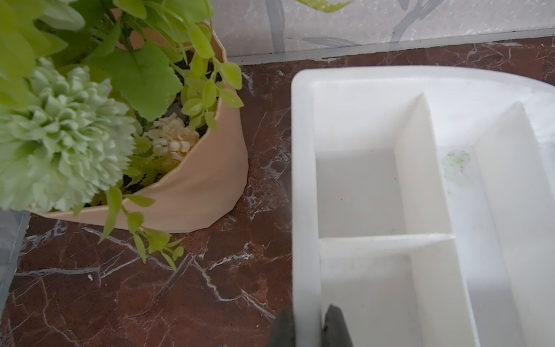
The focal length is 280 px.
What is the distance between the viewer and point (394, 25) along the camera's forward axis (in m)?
0.445

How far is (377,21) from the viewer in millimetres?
437

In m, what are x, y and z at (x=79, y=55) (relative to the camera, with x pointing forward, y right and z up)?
(0.144, -0.092, 0.052)

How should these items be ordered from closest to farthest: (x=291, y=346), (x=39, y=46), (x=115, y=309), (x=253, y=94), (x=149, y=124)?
(x=291, y=346) < (x=39, y=46) < (x=149, y=124) < (x=115, y=309) < (x=253, y=94)

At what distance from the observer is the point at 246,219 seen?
381 millimetres

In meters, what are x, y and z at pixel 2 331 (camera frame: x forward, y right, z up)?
(0.379, -0.318, -0.173)

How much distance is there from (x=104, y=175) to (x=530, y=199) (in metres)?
0.211

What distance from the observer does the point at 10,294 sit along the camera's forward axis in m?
0.393

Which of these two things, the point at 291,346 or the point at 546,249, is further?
the point at 546,249

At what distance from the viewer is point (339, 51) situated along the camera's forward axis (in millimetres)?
465

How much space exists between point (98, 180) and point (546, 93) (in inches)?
8.91

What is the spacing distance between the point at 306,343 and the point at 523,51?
1.858ft

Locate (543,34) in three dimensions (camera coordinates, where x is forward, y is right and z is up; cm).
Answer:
(41.8, 45.2, 22.0)

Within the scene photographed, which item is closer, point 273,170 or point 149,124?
point 149,124

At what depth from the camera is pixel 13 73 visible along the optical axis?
97 millimetres

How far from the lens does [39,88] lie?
4.55 inches

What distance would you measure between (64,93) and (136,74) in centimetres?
4.4

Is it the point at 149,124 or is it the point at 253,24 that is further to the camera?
the point at 253,24

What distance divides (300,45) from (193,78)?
0.336 meters

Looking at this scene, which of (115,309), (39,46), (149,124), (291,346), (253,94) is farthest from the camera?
(253,94)

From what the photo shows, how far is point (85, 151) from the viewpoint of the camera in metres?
0.124

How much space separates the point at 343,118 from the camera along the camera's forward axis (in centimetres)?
14.8

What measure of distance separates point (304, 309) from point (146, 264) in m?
0.346
